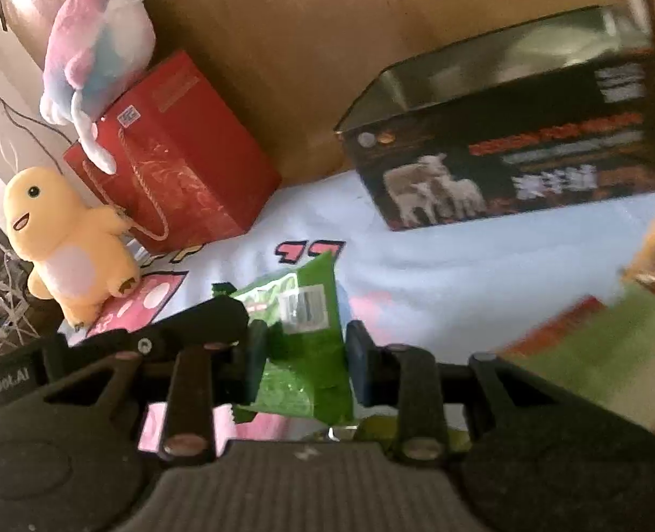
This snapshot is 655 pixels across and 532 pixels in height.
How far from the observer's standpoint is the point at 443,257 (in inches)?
9.12

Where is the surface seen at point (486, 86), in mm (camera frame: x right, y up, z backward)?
(82, 88, -177)

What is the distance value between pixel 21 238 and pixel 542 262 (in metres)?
0.504

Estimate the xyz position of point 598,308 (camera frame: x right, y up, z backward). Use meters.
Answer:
(0.122, -0.021, -0.150)

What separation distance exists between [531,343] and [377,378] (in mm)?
103

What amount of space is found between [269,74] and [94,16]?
0.628 feet

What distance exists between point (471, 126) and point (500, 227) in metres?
0.063

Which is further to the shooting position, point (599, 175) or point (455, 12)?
point (455, 12)

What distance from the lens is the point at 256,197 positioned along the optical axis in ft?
1.416

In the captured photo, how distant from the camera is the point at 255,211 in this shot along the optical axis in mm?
429

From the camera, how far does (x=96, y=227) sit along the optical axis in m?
0.434

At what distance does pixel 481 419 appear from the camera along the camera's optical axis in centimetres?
7.3

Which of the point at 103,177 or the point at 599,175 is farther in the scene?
the point at 103,177

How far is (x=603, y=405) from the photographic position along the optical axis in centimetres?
12.1

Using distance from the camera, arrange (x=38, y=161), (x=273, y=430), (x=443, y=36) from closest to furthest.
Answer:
(x=273, y=430)
(x=443, y=36)
(x=38, y=161)

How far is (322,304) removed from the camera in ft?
0.448

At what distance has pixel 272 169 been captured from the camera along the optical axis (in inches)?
17.91

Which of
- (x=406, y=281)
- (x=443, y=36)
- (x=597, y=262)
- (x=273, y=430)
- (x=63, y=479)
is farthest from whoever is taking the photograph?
(x=443, y=36)

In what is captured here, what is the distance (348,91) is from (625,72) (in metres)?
0.269

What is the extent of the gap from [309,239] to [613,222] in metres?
0.229

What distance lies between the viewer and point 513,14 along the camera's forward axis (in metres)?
0.246

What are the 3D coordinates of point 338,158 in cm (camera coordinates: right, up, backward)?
(1.2, 11.3, -41.3)
